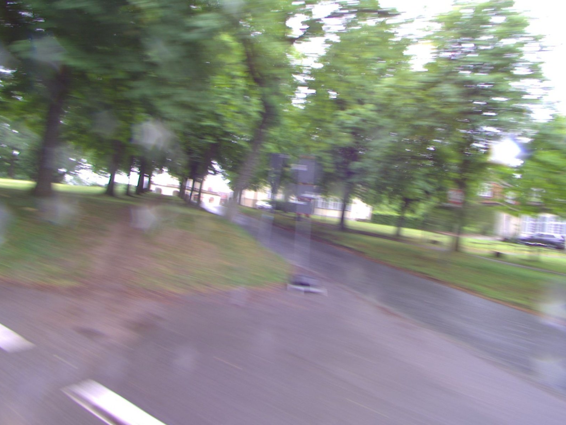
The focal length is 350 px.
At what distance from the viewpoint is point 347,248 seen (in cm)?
1927

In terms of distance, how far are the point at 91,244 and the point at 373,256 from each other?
12.7 m

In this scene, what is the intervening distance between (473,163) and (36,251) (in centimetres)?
1616

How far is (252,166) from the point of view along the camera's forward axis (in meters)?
11.3

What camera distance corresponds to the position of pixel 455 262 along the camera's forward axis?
13.3m

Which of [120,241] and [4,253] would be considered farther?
[120,241]

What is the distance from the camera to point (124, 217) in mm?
9173

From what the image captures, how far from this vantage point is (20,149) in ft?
272

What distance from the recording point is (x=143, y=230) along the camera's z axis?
8548 millimetres

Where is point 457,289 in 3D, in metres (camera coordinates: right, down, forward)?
(5.62, 2.38, 10.87)

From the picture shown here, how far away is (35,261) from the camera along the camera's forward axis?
6381 millimetres

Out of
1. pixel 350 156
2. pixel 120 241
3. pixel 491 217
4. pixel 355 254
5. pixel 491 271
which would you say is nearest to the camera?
pixel 120 241

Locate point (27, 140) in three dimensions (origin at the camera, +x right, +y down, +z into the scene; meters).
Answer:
(-51.68, -13.94, 74.82)

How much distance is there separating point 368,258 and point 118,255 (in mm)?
12094

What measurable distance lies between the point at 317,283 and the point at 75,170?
8529 centimetres

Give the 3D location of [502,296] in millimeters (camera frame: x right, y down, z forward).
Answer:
(6581, 2418, 9999)

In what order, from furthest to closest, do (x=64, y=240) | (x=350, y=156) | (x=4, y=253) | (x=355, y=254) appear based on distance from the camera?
1. (x=350, y=156)
2. (x=355, y=254)
3. (x=64, y=240)
4. (x=4, y=253)

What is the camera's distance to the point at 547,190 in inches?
648

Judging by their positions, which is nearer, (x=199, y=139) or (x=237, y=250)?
(x=237, y=250)

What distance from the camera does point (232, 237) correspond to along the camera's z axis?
952cm

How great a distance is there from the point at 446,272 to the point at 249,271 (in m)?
8.46

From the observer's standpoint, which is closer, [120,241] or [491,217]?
[120,241]

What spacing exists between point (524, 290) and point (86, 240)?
11.7 metres
